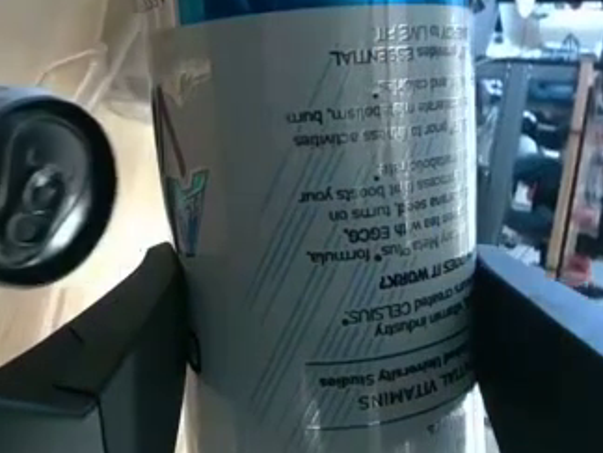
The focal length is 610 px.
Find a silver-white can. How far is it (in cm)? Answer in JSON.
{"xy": [306, 170], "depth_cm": 8.4}
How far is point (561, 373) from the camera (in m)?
0.07
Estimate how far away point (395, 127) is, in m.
0.09
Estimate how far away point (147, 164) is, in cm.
43.5
